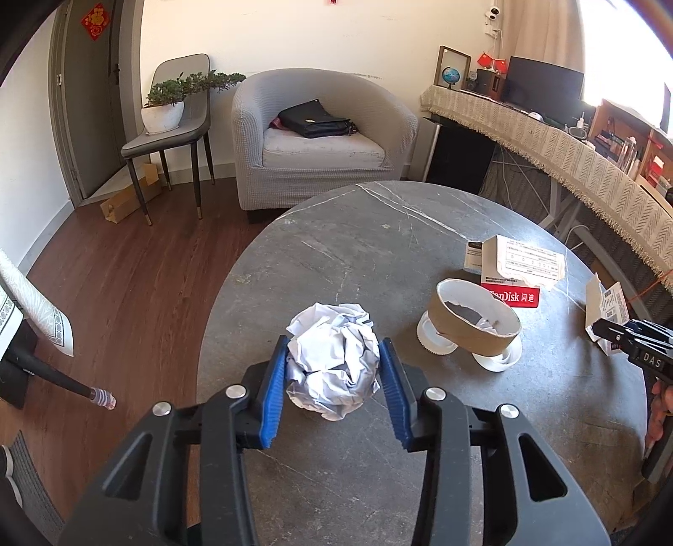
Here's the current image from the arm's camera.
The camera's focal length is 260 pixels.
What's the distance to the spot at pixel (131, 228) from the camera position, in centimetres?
Estimated at 102.9 cm.
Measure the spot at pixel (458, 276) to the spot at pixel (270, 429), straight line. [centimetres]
About 18.6 cm.
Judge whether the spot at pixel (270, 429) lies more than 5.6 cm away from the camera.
Yes.
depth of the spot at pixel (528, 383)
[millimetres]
Depth: 131 mm.
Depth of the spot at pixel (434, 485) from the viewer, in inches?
It's roughly 1.7 in from the lens.
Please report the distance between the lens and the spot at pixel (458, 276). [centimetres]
Roughly 20.0 cm from the viewpoint.
